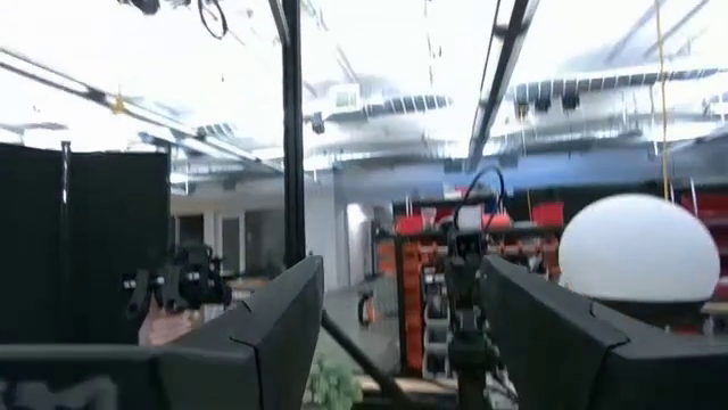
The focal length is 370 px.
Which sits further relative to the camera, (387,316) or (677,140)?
(677,140)

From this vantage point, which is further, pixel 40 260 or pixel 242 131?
pixel 242 131

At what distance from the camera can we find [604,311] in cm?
7.0

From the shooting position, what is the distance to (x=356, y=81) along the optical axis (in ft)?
12.526

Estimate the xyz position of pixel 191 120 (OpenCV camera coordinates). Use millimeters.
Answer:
(-2014, -1005, 4257)

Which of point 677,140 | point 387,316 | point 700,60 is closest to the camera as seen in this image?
point 387,316

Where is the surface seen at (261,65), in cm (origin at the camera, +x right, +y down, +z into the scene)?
(-96.4, -130.7, 340.0)

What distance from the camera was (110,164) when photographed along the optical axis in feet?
6.608

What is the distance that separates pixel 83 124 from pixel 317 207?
2.845 m

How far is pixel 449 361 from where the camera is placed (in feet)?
2.472

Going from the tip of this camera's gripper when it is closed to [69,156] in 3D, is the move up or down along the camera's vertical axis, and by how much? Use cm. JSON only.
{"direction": "up", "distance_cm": 29.3}

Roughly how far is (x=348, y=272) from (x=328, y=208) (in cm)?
100.1

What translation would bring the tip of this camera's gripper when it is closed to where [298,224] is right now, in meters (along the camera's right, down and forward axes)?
(-0.156, 0.021, 0.699)

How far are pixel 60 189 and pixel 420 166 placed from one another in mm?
3969

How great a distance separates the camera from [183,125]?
4247 mm

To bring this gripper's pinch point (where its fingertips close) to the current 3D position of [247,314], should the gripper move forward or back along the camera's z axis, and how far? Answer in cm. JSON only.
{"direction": "back", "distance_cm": 4.0}

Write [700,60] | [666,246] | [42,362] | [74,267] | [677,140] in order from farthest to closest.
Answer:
1. [677,140]
2. [700,60]
3. [74,267]
4. [666,246]
5. [42,362]

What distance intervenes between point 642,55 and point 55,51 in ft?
16.452

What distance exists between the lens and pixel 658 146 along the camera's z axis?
14.491 feet

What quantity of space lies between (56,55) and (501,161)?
15.287 ft

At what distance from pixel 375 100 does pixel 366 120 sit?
0.437m

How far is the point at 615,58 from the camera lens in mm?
3323

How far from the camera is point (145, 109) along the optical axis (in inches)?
153.30

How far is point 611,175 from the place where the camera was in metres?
4.516

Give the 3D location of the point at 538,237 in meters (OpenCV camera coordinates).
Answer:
(1.006, 0.177, 2.133)

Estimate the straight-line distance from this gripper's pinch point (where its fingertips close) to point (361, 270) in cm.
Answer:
537.2

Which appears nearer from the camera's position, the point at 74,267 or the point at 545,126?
the point at 74,267
